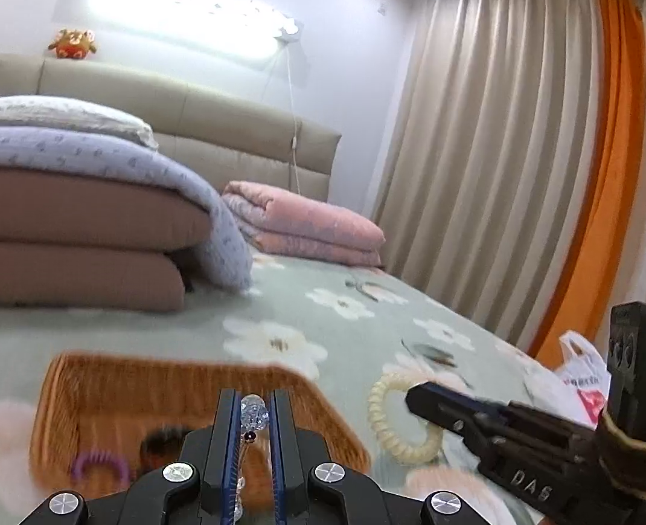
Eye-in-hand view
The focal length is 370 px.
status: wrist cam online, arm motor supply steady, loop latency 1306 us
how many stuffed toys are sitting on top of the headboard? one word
One
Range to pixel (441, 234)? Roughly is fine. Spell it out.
two hundred ten centimetres
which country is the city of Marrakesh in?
Marrakesh is in Morocco.
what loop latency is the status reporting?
The loop latency is 1306 us.
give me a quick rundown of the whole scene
The gripper is over a bed with a pale green floral sheet, holding a clear beaded item above a woven tray. Folded bedding and pillows are stacked toward the headboard, and long curtains hang on the right. A second black robot arm reaches in from the right near a coiled hair tie.
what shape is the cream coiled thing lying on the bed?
It's a ring with a ridged, coiled surface.
